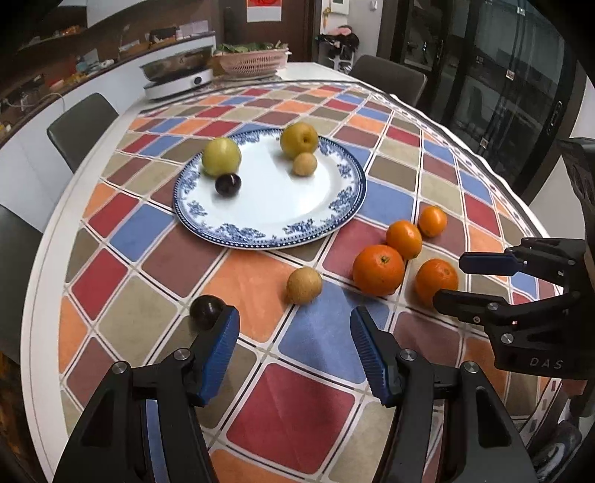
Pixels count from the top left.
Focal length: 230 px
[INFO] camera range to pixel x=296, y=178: 10.0 inches
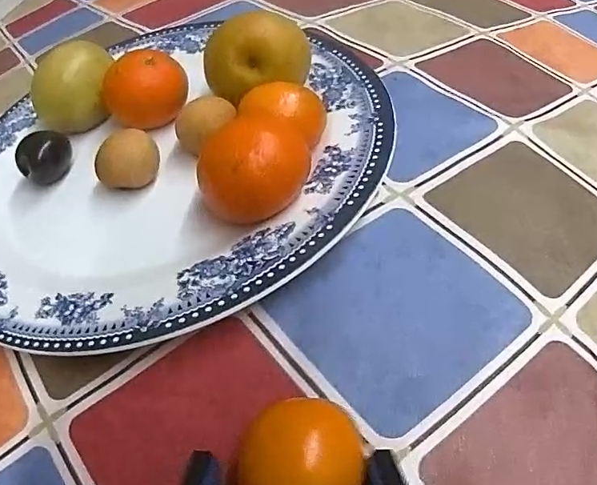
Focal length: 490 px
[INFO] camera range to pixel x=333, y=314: 6.2 inches
